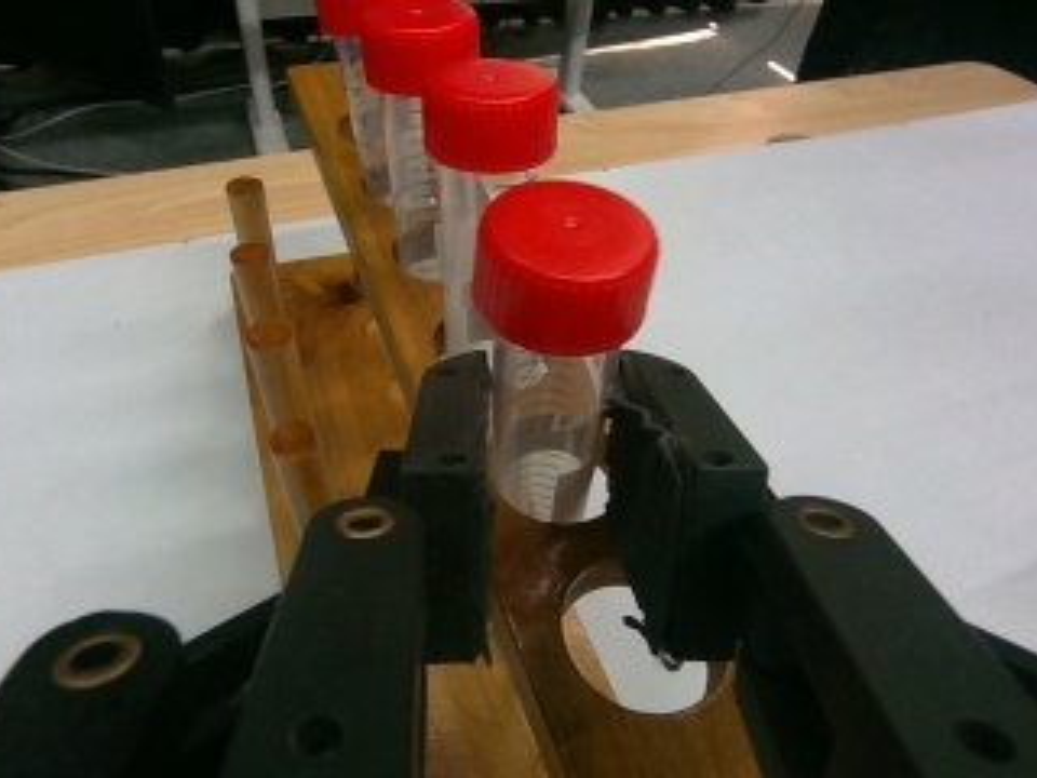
Operator: Verify: width of the red screw cap at pixel (565, 238) > 0.7 centimetres?
Robot: yep
Operator: Looking at this photo, what's the depth of the red screw cap at pixel (565, 238)?
Robot: I'd estimate 7.0 centimetres.
